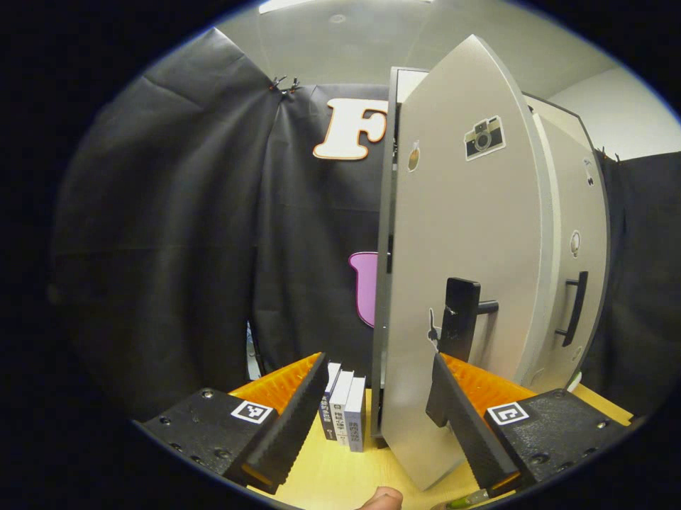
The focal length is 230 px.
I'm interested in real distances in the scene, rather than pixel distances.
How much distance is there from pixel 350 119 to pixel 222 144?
0.417 metres

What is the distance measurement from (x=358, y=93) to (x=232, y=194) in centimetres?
57.9

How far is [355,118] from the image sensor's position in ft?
2.040

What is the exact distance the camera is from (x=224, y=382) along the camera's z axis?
1.579 ft

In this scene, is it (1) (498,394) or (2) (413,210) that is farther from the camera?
(2) (413,210)

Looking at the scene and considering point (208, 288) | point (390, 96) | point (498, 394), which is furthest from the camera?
point (208, 288)

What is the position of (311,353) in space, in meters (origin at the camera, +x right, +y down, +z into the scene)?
(-0.115, 0.390, 0.727)

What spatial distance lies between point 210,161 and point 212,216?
0.151 metres

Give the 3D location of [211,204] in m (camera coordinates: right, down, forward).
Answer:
(-0.317, -0.134, 0.469)

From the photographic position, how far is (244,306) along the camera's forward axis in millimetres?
623

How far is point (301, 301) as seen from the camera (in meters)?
0.713

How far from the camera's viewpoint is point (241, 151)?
0.537 meters

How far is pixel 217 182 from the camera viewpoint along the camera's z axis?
0.475 meters

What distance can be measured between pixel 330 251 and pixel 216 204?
0.371 meters

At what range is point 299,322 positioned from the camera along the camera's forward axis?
719 mm

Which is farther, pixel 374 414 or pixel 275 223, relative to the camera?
pixel 275 223

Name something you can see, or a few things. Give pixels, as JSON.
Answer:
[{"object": "table", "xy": [335, 474]}]

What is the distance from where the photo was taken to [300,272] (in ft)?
2.310
